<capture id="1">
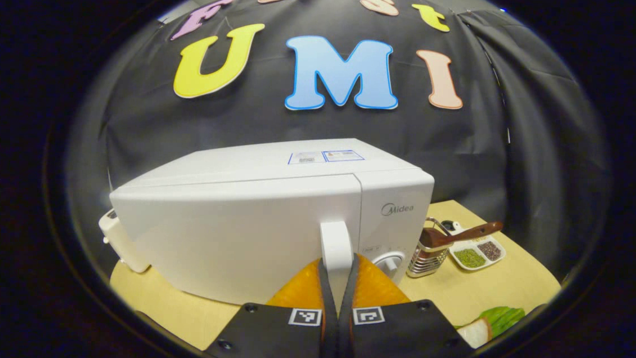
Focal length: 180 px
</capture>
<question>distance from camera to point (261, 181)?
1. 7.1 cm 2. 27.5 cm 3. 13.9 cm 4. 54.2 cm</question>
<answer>3</answer>
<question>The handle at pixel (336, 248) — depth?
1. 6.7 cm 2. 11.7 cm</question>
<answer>2</answer>
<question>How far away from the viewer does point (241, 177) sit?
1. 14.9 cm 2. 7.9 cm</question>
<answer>1</answer>
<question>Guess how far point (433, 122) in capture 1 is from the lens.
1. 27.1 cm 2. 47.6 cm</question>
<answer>2</answer>
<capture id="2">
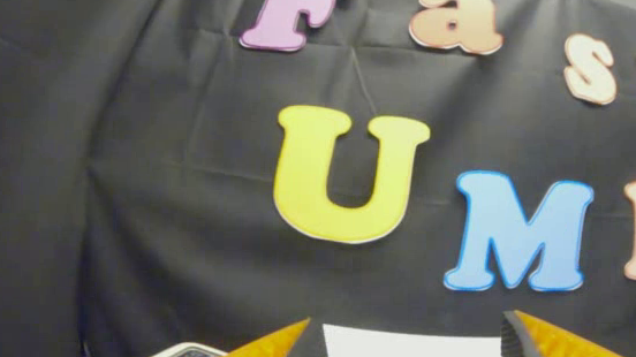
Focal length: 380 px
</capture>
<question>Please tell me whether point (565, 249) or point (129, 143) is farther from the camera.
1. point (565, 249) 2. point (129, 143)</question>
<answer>2</answer>
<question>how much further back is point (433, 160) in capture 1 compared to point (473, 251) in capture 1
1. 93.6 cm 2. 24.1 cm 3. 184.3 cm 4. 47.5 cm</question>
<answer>2</answer>
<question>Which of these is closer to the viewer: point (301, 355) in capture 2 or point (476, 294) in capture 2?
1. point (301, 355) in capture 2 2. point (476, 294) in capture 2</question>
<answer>1</answer>
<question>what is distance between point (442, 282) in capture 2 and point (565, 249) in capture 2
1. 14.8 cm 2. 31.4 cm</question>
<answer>2</answer>
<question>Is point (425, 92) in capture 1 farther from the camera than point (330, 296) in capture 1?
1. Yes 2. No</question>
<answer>1</answer>
